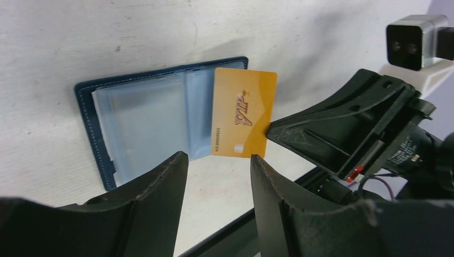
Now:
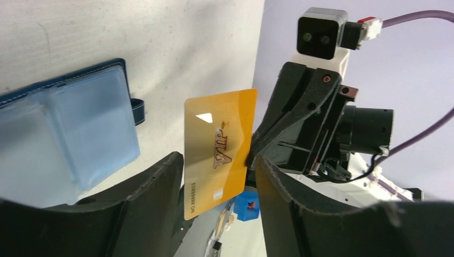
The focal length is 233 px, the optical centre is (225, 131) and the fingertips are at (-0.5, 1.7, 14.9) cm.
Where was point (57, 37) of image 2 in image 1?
[202, 34]
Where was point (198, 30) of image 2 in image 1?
[326, 40]
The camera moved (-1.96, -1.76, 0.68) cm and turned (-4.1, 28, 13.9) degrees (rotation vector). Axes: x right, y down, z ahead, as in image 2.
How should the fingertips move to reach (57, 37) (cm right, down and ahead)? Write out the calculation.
In image 1: (202, 34)
Lens distortion: small, but the parallax is too slight for a reliable depth
Estimated depth ≈ 15.2 cm
Right of the camera ≈ -11.2 cm
Down from the camera ≈ -6.2 cm
Offset = (right, down, depth) - fingertips = (-11.2, -6.2, 15.2) - (-0.5, 1.7, 14.9) = (-10.7, -7.9, 0.3) cm
If I closed now, would that point be between the fingertips? no
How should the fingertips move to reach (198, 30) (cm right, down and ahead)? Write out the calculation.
In image 1: (326, 40)
Lens distortion: small, but the parallax is too slight for a reliable depth
Estimated depth ≈ 32.1 cm
Right of the camera ≈ -3.8 cm
Down from the camera ≈ -14.1 cm
Offset = (right, down, depth) - fingertips = (-3.8, -14.1, 32.1) - (-0.5, 1.7, 14.9) = (-3.3, -15.8, 17.2) cm
If I closed now, would that point be between the fingertips? no
